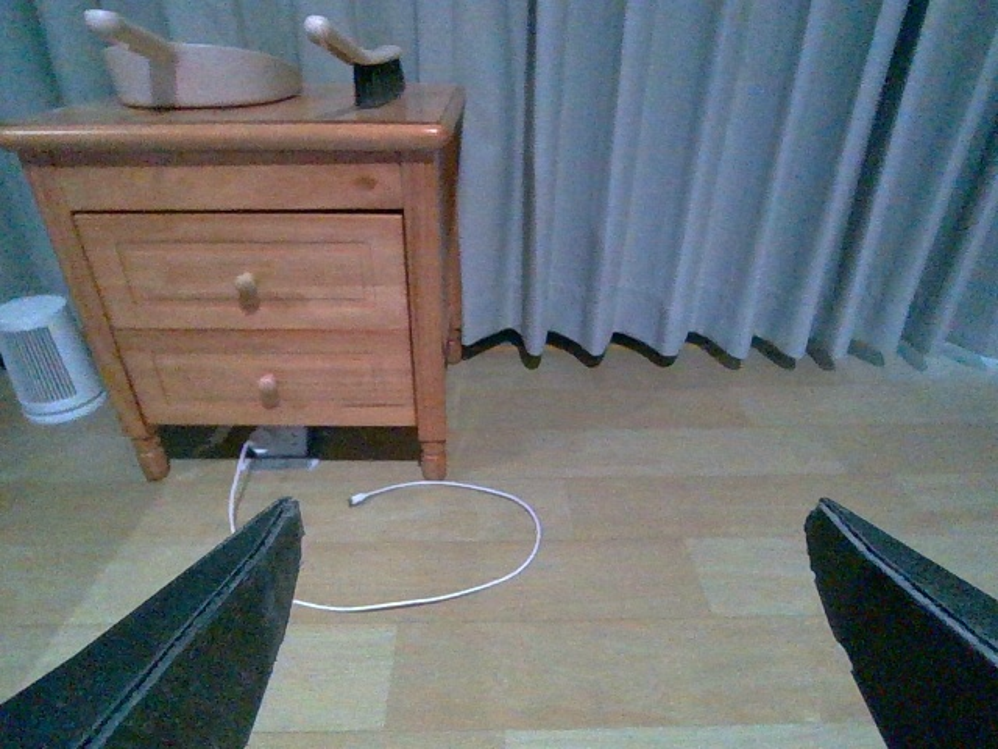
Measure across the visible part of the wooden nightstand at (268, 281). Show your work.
Real size ≈ 57.8 cm
Edges: (70, 283), (459, 281)
Size in pixels = √((459 - 70)² + (283 - 281)²) = 389 px
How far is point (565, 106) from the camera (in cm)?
94.9
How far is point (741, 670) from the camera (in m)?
0.671
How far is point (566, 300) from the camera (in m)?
1.140
